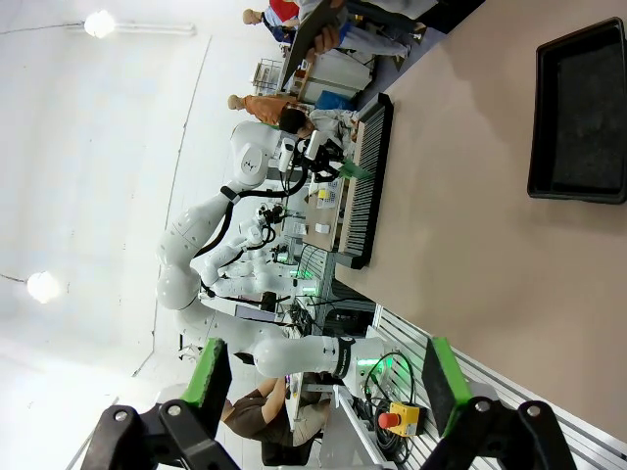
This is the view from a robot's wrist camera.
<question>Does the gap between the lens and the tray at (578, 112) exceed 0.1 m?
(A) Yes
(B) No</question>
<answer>(A) Yes</answer>
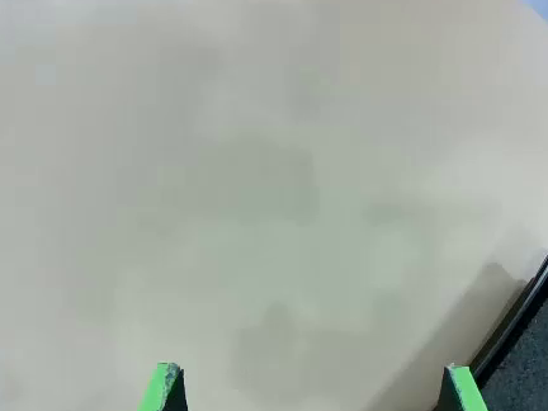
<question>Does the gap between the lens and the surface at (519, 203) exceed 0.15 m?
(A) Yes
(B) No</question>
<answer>(A) Yes</answer>
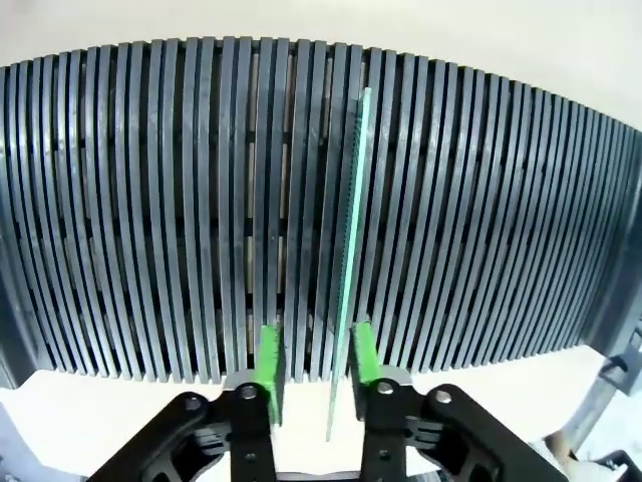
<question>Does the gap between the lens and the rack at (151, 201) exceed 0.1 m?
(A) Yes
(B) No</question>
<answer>(A) Yes</answer>
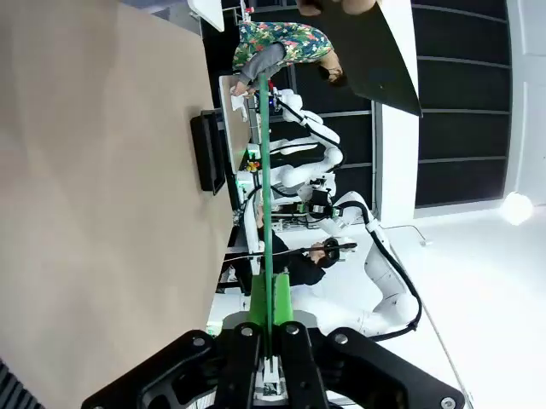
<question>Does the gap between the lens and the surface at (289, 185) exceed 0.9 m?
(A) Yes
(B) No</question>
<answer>(A) Yes</answer>
